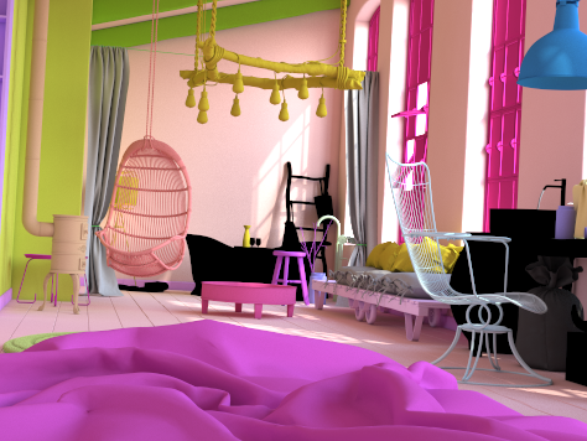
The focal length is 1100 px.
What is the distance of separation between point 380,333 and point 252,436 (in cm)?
719

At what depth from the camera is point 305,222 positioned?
47.5 feet

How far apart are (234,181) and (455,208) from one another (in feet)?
16.0

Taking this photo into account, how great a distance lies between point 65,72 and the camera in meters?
10.7

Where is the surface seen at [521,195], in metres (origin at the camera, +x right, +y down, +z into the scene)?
(1.75, -0.20, 8.51)

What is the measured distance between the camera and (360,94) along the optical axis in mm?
12660

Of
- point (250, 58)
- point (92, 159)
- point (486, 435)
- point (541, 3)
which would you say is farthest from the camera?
point (92, 159)

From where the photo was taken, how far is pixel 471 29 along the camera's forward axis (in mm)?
9839

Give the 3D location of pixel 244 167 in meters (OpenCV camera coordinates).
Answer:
(-0.64, -0.69, 14.32)

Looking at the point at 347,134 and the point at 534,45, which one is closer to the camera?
the point at 534,45

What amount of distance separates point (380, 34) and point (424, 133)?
4.36ft

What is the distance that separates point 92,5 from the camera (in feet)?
35.3

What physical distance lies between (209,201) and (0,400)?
12309mm

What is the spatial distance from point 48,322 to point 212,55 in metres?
2.65

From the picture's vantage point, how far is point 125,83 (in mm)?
12184

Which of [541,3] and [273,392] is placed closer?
[273,392]

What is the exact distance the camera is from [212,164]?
14239mm

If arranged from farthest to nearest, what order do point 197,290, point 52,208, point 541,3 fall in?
point 197,290
point 52,208
point 541,3

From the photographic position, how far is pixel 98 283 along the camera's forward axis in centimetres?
1183

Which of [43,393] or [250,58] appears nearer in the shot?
[43,393]

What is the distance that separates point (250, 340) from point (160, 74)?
1183 centimetres

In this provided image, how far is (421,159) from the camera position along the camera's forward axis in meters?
11.8

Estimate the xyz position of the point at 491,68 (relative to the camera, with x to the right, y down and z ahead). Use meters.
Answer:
(1.75, -1.35, 9.85)
